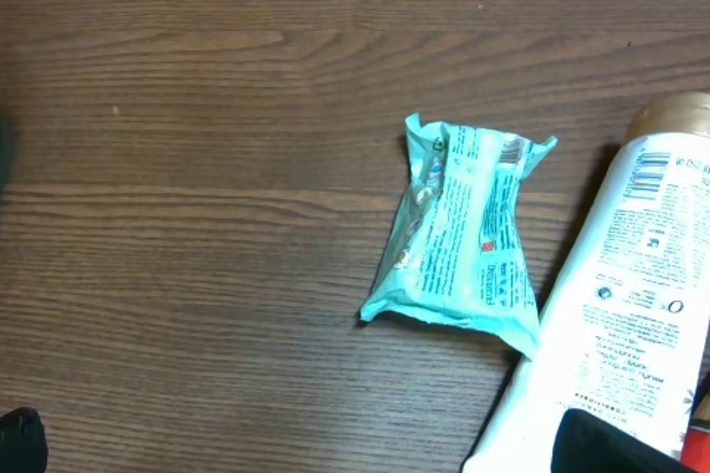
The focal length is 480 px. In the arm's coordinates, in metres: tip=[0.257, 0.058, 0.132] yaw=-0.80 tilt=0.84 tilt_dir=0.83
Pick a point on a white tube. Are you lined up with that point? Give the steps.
White tube: pixel (629, 295)
Spot straight below the gripper: (308, 450)
Offset right in the picture ~ 0.143 m
Offset up in the picture ~ 0.064 m
Picture right, in the arm's axes = (cos(yaw), sin(yaw)) = (cos(-0.80), sin(-0.80)) = (0.697, -0.717)
Picture up, in the arm's axes = (-sin(yaw), cos(yaw)) = (0.717, 0.697)
Move = offset right * picture right + offset up * picture up = 0.143 * (0.697, -0.717) + 0.064 * (0.717, 0.697) = (0.146, -0.058) m
New position = tip + move = (0.257, 0.058) + (0.146, -0.058) = (0.403, 0.000) m
Length of the move = sqrt(0.146**2 + (-0.058)**2) = 0.157 m
Lined up (within 0.02 m)? 0.157 >= 0.02, so no
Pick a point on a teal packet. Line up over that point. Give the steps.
Teal packet: pixel (458, 229)
Spot straight below the gripper: (308, 450)
Offset right in the picture ~ 0.074 m
Offset up in the picture ~ 0.099 m
Picture right, in the arm's axes = (cos(yaw), sin(yaw)) = (cos(-0.80), sin(-0.80)) = (0.697, -0.717)
Picture up, in the arm's axes = (-sin(yaw), cos(yaw)) = (0.717, 0.697)
Move = offset right * picture right + offset up * picture up = 0.074 * (0.697, -0.717) + 0.099 * (0.717, 0.697) = (0.123, 0.016) m
New position = tip + move = (0.257, 0.058) + (0.123, 0.016) = (0.380, 0.074) m
Length of the move = sqrt(0.123**2 + 0.016**2) = 0.124 m
Lined up before moving (within 0.02 m)? 0.124 >= 0.02, so no
